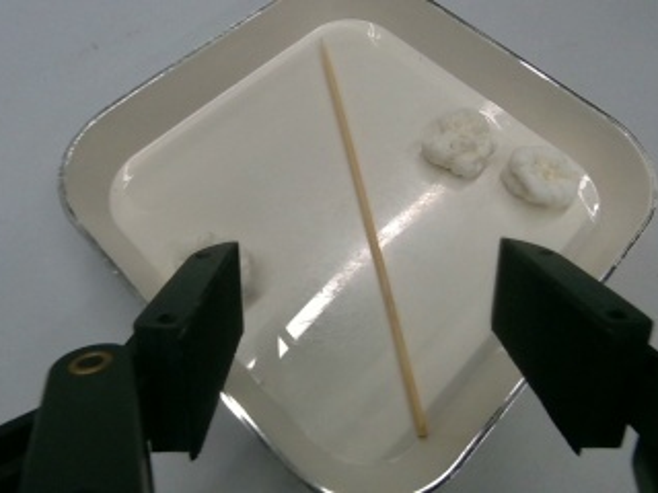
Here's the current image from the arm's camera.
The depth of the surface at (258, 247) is 0.144m.
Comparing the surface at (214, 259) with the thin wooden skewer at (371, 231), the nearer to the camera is the surface at (214, 259).
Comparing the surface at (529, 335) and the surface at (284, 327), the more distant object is the surface at (284, 327).
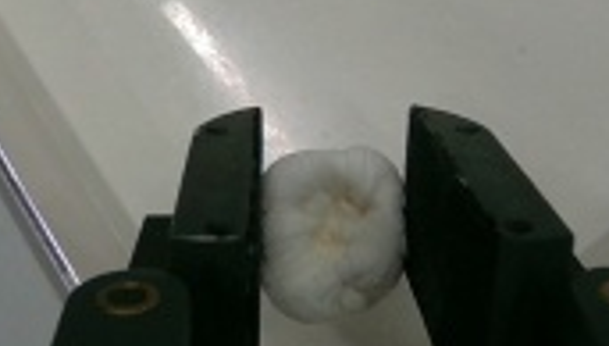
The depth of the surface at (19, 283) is 0.128m.
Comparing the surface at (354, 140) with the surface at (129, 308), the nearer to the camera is the surface at (129, 308).
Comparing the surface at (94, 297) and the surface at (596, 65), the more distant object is the surface at (596, 65).
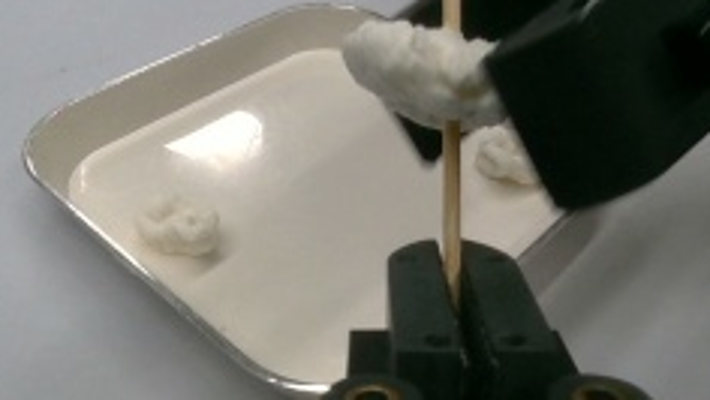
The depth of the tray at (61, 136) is 0.216m.
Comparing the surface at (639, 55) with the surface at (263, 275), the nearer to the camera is the surface at (639, 55).
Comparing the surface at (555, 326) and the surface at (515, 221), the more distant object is the surface at (515, 221).
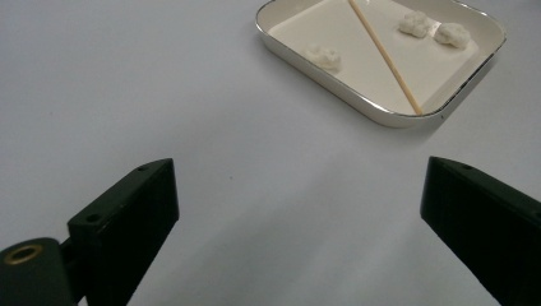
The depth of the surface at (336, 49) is 0.212m.
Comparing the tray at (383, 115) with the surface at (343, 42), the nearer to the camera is the tray at (383, 115).
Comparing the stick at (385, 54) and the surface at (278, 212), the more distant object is the stick at (385, 54).
